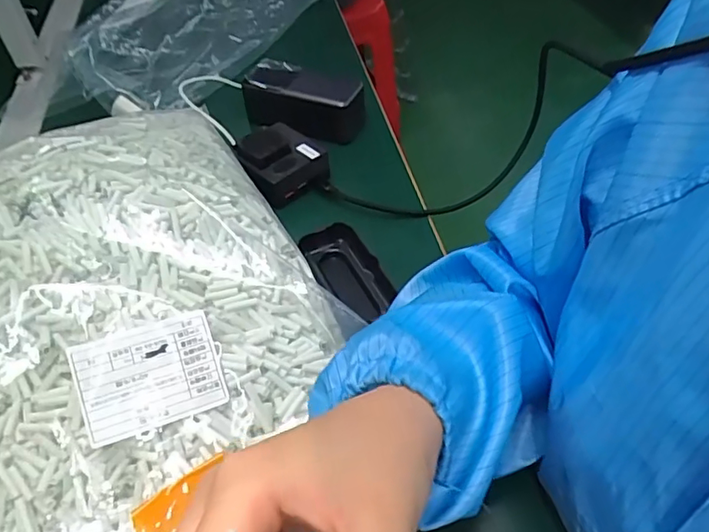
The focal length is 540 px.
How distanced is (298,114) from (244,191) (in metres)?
0.18

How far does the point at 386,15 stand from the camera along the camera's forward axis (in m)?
1.52

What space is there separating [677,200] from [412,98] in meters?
1.91

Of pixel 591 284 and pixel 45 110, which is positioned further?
pixel 45 110

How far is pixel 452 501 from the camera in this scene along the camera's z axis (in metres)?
0.22

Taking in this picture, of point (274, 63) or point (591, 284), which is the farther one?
point (274, 63)

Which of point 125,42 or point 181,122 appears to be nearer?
point 181,122

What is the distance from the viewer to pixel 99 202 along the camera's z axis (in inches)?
14.70

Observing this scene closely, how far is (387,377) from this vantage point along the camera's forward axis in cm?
22.3

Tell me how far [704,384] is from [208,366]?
25.2 centimetres

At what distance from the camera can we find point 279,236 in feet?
1.36

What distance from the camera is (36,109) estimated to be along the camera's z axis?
68.8cm

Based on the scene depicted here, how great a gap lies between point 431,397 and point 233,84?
54.5cm

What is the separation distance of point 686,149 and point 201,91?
566mm

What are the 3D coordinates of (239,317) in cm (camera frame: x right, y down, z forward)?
(-7.7, 3.4, 36.3)

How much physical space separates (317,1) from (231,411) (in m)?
0.66

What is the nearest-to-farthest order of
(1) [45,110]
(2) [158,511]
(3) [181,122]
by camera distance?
(2) [158,511] < (3) [181,122] < (1) [45,110]

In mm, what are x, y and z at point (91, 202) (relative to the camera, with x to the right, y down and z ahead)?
(-180, -43, 372)

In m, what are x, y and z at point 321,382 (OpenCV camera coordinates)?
(-0.016, 0.056, 0.262)

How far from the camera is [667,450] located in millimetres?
205

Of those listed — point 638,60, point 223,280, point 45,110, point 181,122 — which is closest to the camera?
point 638,60

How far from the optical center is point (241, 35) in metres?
0.76

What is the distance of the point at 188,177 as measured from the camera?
0.40 meters
